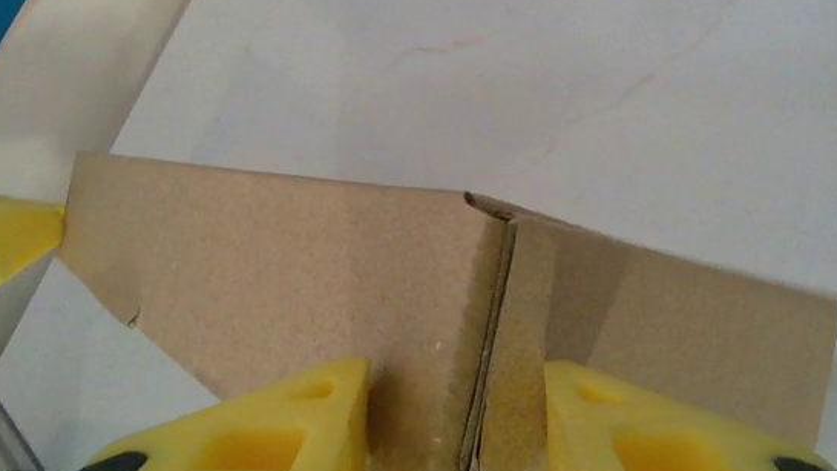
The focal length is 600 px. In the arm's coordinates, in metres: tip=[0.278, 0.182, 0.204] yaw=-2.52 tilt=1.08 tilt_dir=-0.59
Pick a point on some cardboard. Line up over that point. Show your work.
Cardboard: pixel (258, 275)
Where the gripper would land: (456, 390)
Gap right in the picture ~ -0.054 m
Gap up in the picture ~ 0.029 m
Picture right, in the arm's axes = (cos(yaw), sin(yaw)) = (cos(-2.52), sin(-2.52)) = (-0.813, -0.582)
Picture up, in the arm's axes = (-sin(yaw), cos(yaw)) = (0.582, -0.813)
Move = gap right * picture right + gap up * picture up = -0.054 * (-0.813, -0.582) + 0.029 * (0.582, -0.813) = (0.061, 0.008) m
Goal = tip + move = (0.278, 0.182) + (0.061, 0.008) = (0.339, 0.190) m
Length of the move = sqrt(0.061**2 + 0.008**2) = 0.062 m
Lined up before moving (within 0.02 m)? 0.062 >= 0.02, so no
